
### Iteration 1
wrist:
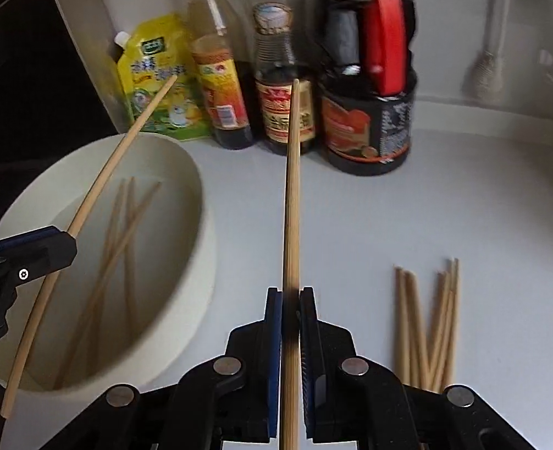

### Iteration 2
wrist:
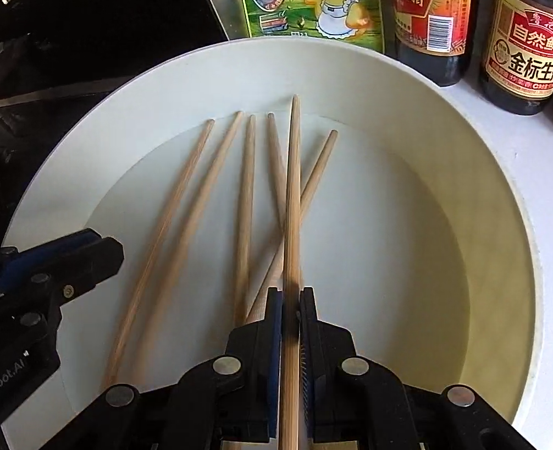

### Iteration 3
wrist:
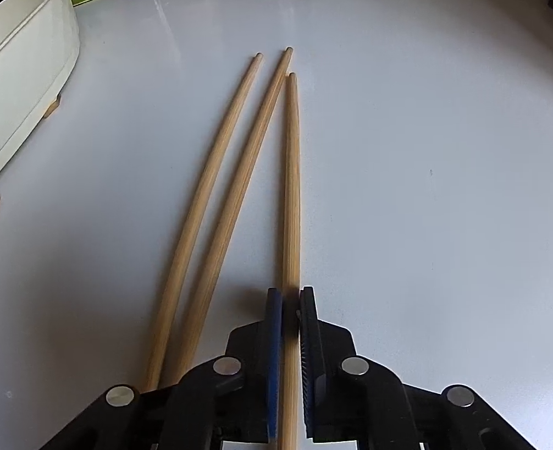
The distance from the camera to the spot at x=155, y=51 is 23 centimetres.
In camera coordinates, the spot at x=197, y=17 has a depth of 25 centimetres.
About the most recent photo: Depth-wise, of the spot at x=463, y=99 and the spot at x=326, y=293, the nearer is the spot at x=326, y=293.
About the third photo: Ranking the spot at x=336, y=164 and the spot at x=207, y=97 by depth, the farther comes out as the spot at x=207, y=97.
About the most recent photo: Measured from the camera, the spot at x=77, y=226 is 16 centimetres away.
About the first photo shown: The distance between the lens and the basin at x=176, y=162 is 33 centimetres.
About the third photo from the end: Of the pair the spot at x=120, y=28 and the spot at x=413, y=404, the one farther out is the spot at x=120, y=28.
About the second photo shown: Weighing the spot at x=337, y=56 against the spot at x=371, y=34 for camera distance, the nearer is the spot at x=337, y=56.
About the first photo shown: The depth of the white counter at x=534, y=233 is 27 centimetres.
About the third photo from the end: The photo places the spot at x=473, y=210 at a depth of 31 centimetres.
